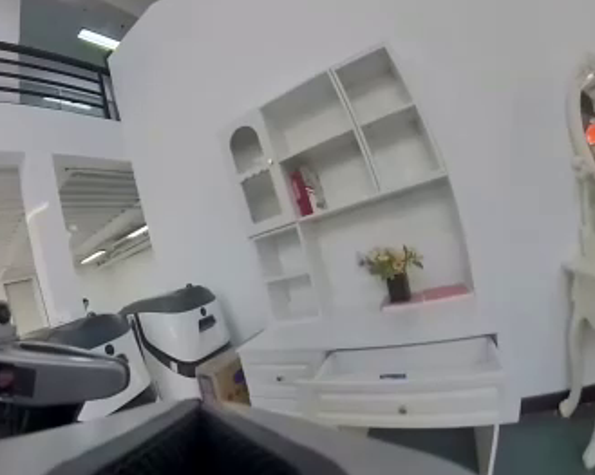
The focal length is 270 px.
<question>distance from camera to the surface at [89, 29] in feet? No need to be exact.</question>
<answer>10</answer>
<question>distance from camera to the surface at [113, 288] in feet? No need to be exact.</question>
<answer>16</answer>
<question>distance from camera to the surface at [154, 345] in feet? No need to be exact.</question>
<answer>4</answer>
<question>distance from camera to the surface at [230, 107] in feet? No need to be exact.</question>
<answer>6</answer>
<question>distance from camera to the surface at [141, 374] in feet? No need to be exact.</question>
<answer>3</answer>
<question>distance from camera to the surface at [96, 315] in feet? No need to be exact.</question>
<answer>3</answer>
